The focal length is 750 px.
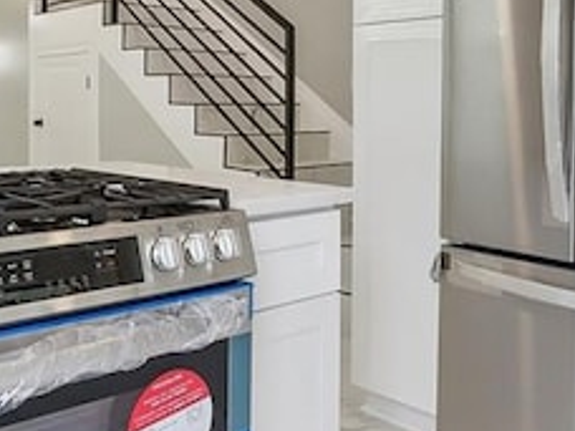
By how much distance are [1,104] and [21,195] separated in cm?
762

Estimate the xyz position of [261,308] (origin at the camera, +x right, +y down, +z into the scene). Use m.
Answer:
(-0.07, 0.19, 1.63)

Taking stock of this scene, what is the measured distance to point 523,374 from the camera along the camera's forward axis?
7.13ft

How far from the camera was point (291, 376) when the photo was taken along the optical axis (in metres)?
1.73

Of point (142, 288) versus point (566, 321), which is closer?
point (142, 288)

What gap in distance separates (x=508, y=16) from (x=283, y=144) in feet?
9.27

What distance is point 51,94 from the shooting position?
5907 mm

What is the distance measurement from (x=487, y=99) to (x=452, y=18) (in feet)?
0.87

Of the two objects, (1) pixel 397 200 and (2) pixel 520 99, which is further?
(1) pixel 397 200

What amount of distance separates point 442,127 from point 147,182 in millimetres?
1005

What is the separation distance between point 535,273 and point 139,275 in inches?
47.5

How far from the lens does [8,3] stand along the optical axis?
8136mm

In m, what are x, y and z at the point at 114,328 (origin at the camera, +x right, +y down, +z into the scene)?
(-0.29, 0.19, 1.24)

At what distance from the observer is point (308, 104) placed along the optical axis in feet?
17.6

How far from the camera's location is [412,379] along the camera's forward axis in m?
2.67

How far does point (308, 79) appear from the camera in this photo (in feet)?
17.8

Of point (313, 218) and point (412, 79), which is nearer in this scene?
point (313, 218)

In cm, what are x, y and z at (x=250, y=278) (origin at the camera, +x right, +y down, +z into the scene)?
(-8, 12, 151)

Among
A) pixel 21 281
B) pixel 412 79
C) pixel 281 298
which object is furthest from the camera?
pixel 412 79

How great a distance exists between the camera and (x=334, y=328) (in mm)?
1840

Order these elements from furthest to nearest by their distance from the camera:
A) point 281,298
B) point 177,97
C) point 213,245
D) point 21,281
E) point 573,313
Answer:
point 177,97 > point 573,313 > point 281,298 > point 213,245 > point 21,281

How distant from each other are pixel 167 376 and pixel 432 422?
5.09ft

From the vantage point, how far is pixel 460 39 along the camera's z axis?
2208 mm
